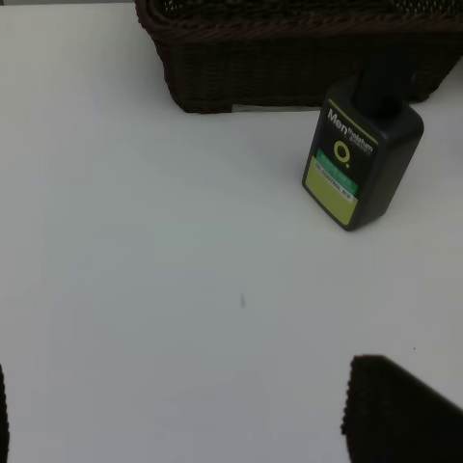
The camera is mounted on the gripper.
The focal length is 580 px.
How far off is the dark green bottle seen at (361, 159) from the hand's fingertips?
Roughly 29.9 cm
